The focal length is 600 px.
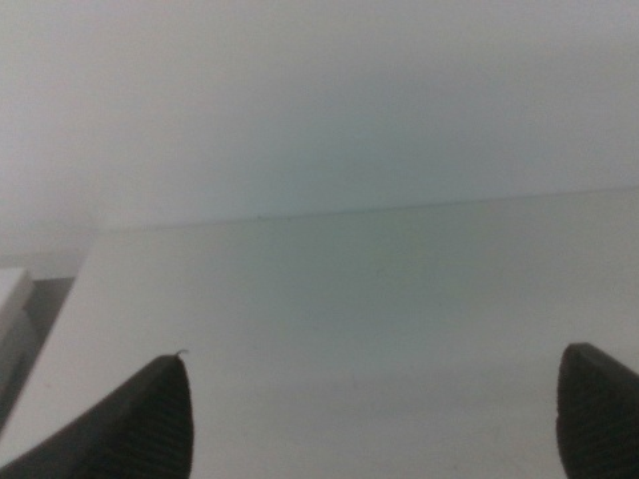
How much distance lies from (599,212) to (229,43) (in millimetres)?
411

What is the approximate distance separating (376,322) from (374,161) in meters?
0.201

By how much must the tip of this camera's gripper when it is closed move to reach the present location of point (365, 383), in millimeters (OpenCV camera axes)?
(22, 79, 331)

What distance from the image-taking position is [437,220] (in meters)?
0.633

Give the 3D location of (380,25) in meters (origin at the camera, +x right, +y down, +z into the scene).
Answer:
(0.057, -0.199, 0.561)

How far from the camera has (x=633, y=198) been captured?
63.8 cm

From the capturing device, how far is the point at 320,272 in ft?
1.878

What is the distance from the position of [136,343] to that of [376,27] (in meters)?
0.354

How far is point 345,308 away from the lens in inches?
20.65

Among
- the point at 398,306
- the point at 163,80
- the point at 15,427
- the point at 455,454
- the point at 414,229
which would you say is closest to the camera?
the point at 455,454

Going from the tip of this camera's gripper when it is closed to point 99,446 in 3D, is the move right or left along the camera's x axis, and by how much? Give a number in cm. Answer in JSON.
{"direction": "left", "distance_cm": 4.2}

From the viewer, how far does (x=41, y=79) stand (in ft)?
1.907

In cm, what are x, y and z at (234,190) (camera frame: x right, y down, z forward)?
(-8.9, -5.2, 64.8)

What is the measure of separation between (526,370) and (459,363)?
0.161 feet

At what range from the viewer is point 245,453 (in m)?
0.407

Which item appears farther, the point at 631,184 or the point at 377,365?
the point at 631,184

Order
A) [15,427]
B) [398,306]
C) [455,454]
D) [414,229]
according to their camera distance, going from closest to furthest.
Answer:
[455,454], [15,427], [398,306], [414,229]

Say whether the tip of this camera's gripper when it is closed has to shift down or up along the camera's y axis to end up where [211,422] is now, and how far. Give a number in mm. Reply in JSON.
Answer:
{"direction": "down", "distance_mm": 100}

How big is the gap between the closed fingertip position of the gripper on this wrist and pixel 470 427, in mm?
317

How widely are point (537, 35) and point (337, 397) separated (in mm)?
389

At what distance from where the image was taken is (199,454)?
1.342 feet

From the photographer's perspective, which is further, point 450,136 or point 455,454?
point 450,136

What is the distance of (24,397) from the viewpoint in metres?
0.467

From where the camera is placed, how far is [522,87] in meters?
0.595

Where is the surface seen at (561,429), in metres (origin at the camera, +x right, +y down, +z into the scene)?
(0.047, 0.037, 0.114)

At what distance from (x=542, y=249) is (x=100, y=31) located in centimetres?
45.7
